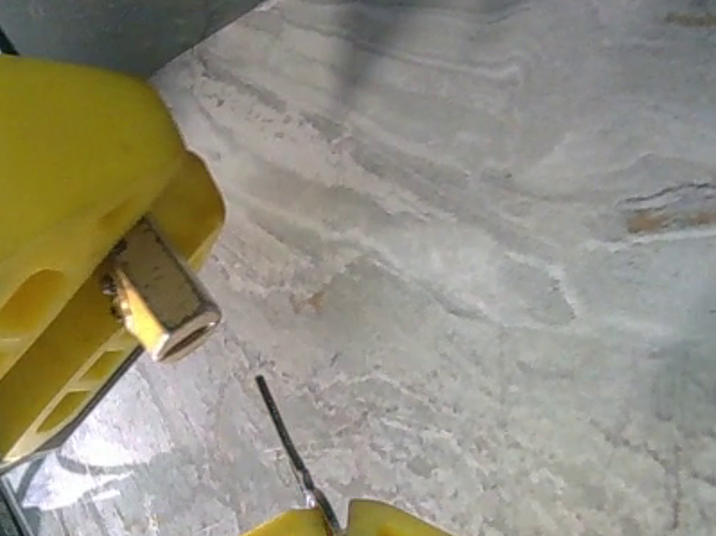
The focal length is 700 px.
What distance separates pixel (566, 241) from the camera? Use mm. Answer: approximately 88 mm
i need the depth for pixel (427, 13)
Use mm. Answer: approximately 106 mm
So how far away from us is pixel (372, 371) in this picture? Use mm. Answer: approximately 120 mm
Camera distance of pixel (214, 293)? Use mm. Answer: approximately 167 mm
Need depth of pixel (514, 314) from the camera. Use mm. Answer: approximately 95 mm
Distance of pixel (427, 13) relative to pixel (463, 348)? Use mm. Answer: approximately 50 mm
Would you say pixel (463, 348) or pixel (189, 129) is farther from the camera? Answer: pixel (189, 129)
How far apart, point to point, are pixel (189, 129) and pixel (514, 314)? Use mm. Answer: approximately 109 mm
